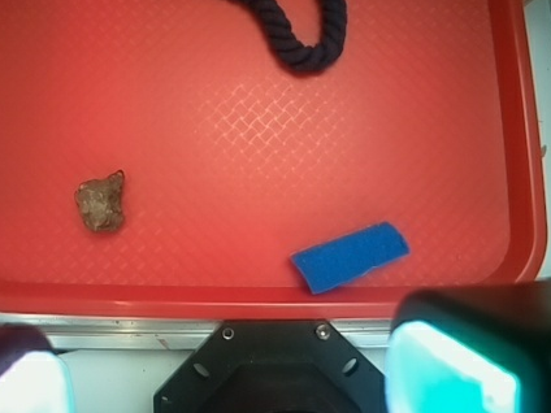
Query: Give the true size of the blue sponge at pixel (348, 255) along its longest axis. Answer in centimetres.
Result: It comes to about 7.4 centimetres.
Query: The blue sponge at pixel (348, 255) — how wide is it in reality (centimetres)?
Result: Something like 2.7 centimetres.
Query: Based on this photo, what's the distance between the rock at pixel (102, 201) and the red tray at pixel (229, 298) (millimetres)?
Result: approx 100 millimetres
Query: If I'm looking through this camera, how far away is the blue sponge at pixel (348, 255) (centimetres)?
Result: 27.8 centimetres, roughly.
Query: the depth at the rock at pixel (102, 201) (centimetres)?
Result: It's 25.9 centimetres away.
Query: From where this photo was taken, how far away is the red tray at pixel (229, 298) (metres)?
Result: Estimated at 0.275 metres.
